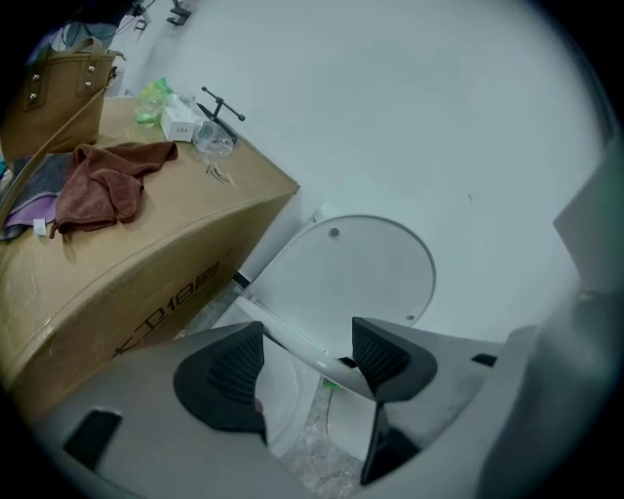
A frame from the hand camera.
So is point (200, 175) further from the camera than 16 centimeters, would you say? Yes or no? Yes
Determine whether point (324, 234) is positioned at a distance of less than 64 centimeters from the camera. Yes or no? Yes
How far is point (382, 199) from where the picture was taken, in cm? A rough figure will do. 40
